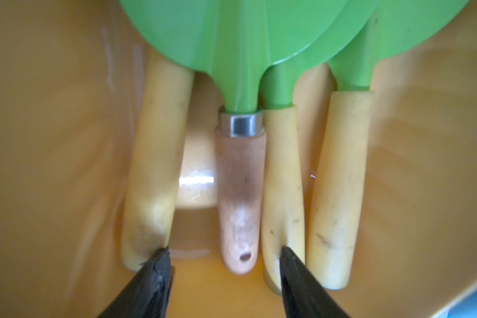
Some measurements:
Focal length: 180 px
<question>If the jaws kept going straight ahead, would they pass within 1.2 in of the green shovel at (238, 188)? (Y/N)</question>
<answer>N</answer>
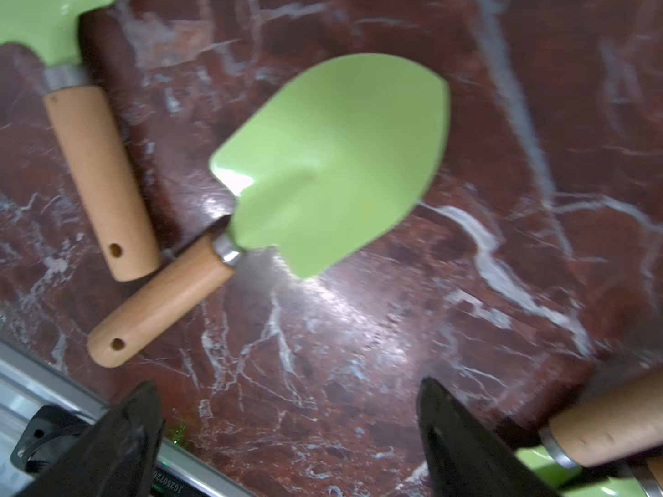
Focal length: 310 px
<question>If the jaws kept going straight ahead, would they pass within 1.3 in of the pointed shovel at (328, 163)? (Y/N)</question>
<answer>N</answer>
